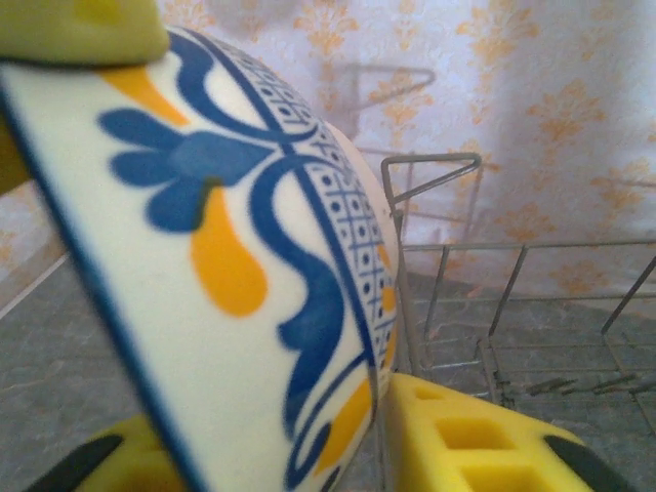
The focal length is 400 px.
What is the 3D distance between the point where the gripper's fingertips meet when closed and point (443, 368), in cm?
35.2

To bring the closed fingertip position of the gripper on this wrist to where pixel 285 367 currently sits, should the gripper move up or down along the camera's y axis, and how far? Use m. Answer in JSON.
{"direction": "up", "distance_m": 0.020}

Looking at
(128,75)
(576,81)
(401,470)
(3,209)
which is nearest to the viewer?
(128,75)

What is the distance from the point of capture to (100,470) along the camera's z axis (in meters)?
0.06

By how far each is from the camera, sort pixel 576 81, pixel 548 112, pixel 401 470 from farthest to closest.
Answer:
pixel 548 112
pixel 576 81
pixel 401 470

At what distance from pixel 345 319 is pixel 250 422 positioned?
2.3 centimetres

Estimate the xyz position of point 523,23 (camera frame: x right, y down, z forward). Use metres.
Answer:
(0.147, -0.169, 0.305)

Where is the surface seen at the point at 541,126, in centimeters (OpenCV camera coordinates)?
(18.6, -10.3, 35.2)

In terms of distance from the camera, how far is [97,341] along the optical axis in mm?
458

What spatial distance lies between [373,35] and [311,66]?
0.221 ft

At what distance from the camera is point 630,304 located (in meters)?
0.44

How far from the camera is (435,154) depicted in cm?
39.6

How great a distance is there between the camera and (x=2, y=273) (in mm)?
558

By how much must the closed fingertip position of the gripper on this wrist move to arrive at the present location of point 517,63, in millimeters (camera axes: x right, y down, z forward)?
(151, -182, 232)

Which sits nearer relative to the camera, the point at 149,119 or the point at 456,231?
the point at 149,119

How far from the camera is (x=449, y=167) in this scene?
1.335 ft

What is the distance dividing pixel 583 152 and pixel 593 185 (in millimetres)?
38

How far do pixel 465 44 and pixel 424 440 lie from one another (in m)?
0.34

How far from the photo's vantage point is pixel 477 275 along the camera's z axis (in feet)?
1.59

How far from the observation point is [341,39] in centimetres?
35.6

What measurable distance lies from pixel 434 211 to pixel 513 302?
14.6 centimetres

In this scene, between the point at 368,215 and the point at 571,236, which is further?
the point at 571,236

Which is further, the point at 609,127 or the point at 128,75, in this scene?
the point at 609,127

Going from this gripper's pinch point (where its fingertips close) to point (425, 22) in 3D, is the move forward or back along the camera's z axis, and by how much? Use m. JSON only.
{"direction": "forward", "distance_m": 0.233}

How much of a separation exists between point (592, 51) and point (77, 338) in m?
0.58

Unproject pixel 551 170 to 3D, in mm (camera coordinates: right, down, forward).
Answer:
(207, -68, 375)

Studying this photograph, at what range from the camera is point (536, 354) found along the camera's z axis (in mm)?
420
